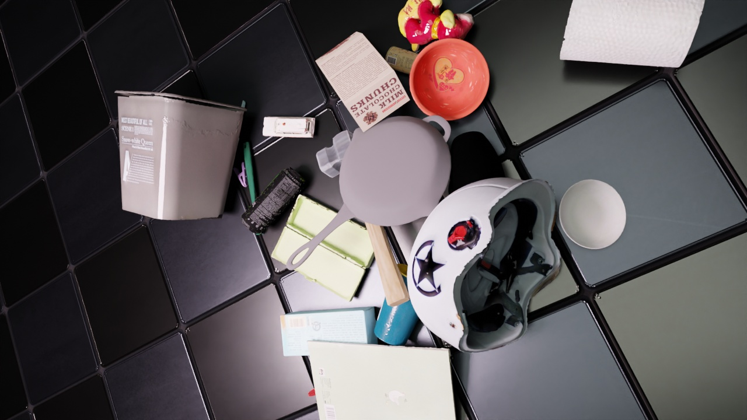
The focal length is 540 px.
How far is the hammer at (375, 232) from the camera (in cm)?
89.7
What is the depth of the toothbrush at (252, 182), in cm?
106.1
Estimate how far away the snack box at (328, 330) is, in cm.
95.6
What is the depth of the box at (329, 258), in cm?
98.4
